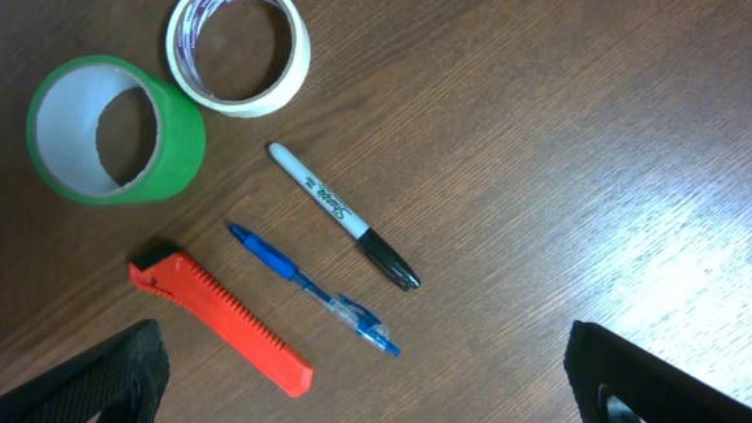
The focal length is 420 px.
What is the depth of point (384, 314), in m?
0.288
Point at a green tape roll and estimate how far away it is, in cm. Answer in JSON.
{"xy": [80, 89], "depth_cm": 26.9}
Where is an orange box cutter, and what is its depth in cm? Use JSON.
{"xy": [167, 273], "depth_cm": 28.3}
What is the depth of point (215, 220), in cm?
29.6
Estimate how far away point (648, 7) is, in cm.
27.5
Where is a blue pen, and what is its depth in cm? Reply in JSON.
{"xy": [351, 313], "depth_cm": 28.6}
